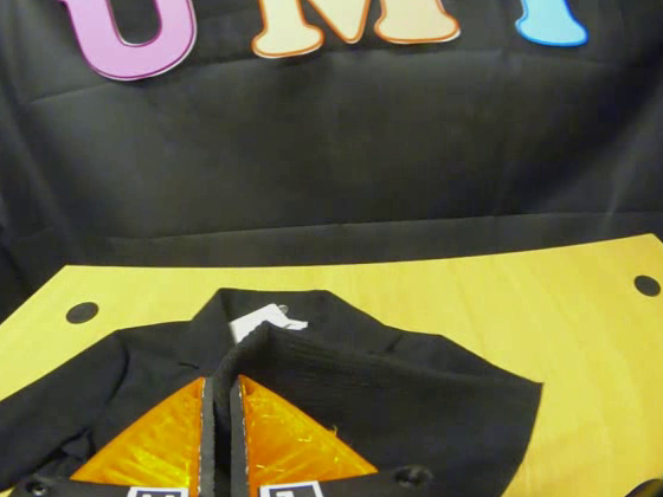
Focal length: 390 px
**Question:** How far back from the lens is the point at 171,121? In m, please. Round it.
**Answer:** 0.65 metres.

**Question:** Tell me the distance between the camera and the point at 321,99. In m, please. Round it.
**Answer:** 0.64 metres.

**Question:** How far is the point at 199,174 from me, looking through this camera? In m, please. Round it.
**Answer:** 0.70 metres.

